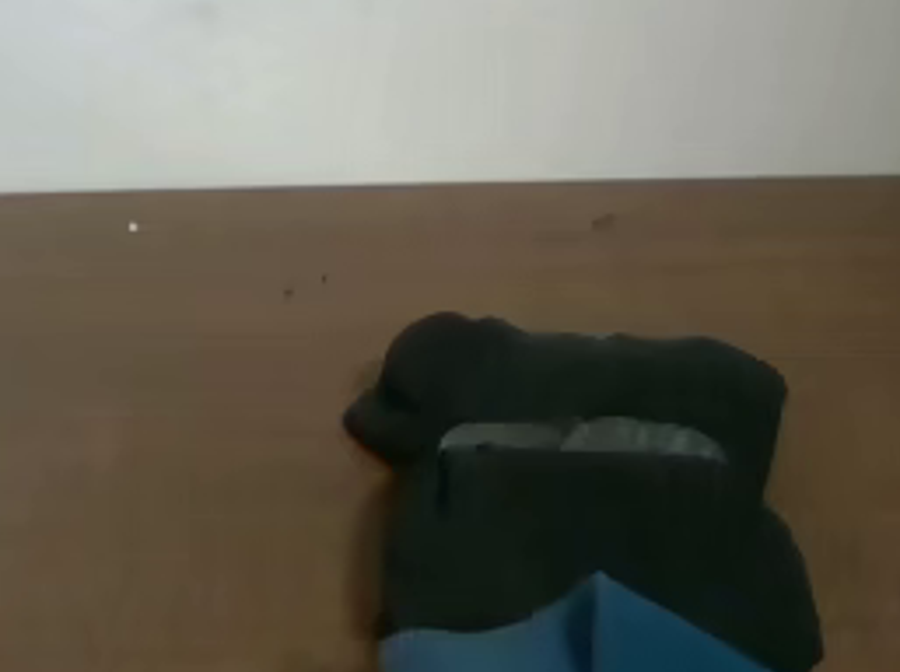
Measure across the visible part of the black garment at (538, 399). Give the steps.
Real size ≈ 13.9 cm
Opposite edges: (376, 384), (780, 423)
Apparent size = sqrt((780 - 376)^2 + (423 - 384)^2) = 406 px
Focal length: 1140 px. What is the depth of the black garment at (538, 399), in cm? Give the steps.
Depth = focal length * real size / apparent size = 1140 * 13.9 / 406 = 39.0 cm
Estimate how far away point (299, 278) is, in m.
0.54
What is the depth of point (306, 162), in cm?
62.1
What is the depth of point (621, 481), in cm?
33.1
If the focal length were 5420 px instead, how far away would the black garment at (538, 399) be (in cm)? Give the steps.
Depth = focal length * real size / apparent size = 5420 * 13.9 / 406 = 185.6 cm
